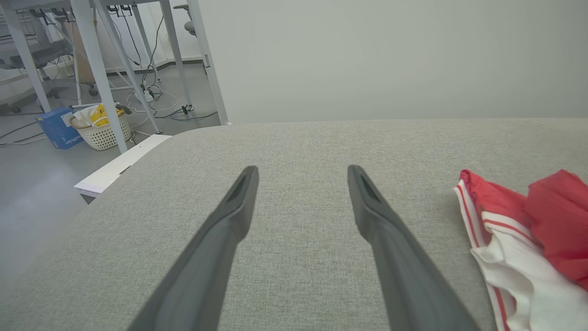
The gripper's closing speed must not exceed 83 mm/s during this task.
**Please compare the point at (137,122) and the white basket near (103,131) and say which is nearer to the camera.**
white basket near (103,131)

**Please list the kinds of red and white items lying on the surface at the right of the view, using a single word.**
Cloth

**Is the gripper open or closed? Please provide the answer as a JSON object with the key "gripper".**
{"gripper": "open"}

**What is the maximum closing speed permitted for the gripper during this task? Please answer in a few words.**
83 mm/s at most

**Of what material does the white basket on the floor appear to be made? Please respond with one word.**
Plastic

